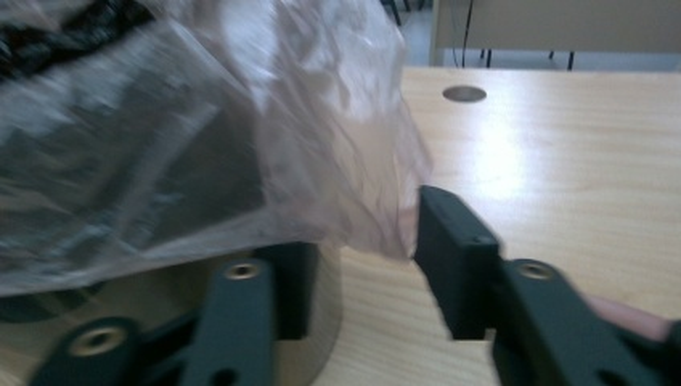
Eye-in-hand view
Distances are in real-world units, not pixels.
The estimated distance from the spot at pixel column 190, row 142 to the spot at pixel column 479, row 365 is 16.7 centimetres.
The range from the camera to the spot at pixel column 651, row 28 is 125.3 centimetres.
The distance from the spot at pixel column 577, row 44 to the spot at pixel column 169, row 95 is 168.2 centimetres.
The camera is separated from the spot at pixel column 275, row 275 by 7.4 centimetres.
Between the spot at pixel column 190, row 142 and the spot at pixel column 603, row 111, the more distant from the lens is the spot at pixel column 603, row 111.
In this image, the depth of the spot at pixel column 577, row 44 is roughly 134.4 centimetres.
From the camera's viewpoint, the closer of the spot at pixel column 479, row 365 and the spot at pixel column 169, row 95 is the spot at pixel column 169, row 95.
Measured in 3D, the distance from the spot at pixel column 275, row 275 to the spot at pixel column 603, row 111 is 40.9 centimetres.
